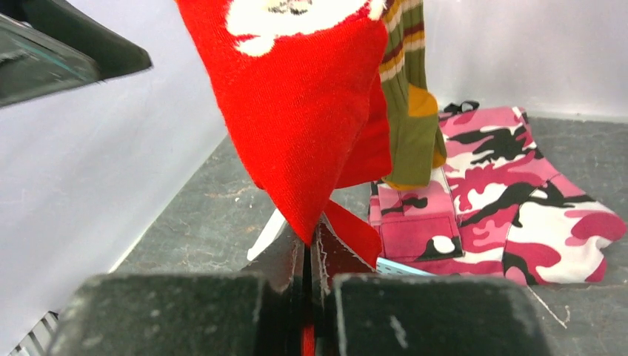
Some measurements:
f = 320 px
front-most of point <554, 46>, point <622, 248>: Point <622, 248>
range to point <409, 299>: 1.3 in
nearer of point <148, 205> and point <549, 22>: Point <549, 22>
distance camera to point <612, 198>: 16.5 in
range to point <468, 253>: 16.3 in
